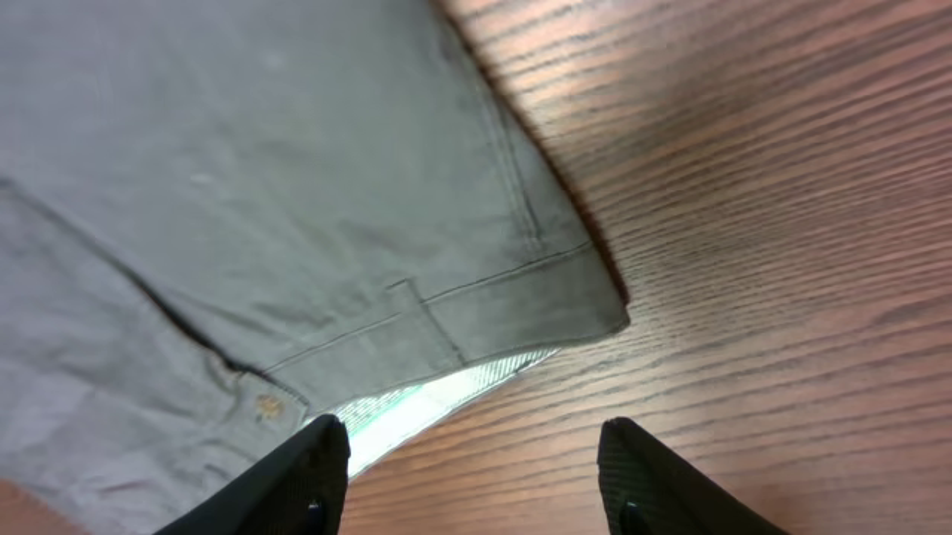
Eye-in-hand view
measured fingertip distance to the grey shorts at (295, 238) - 0.166 meters.
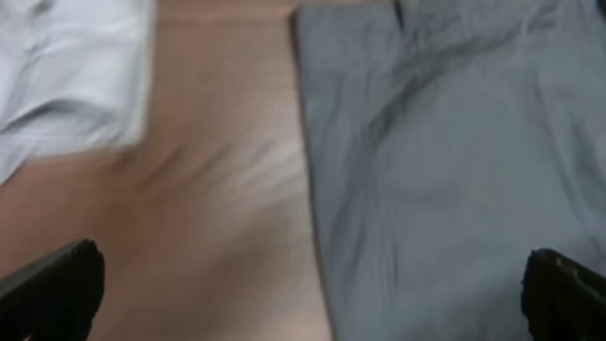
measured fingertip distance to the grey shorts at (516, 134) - 0.289 meters.
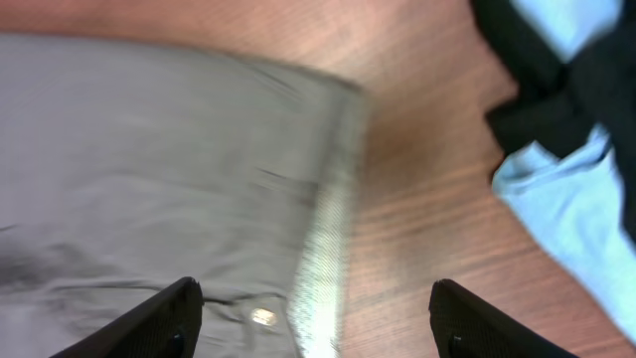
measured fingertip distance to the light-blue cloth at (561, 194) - 0.183 meters.
